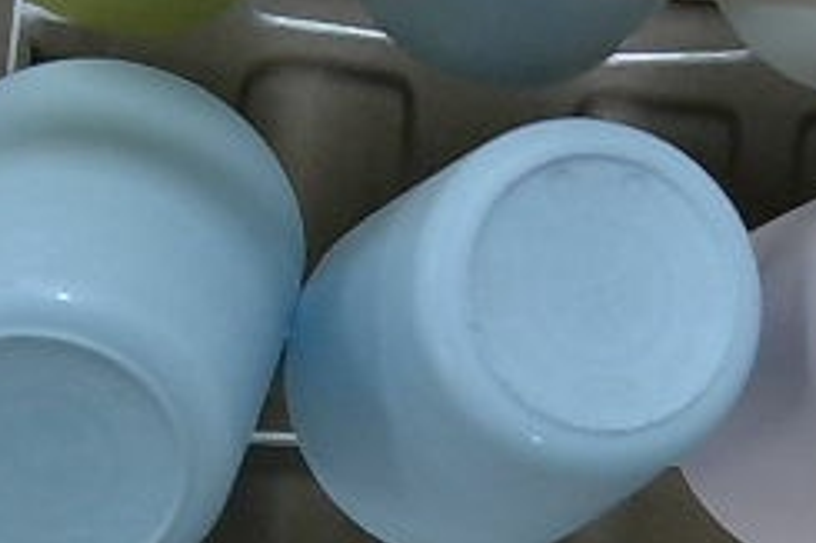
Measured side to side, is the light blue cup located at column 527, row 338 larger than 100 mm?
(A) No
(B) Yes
A
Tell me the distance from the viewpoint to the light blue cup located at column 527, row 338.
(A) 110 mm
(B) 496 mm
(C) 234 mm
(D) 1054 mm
C
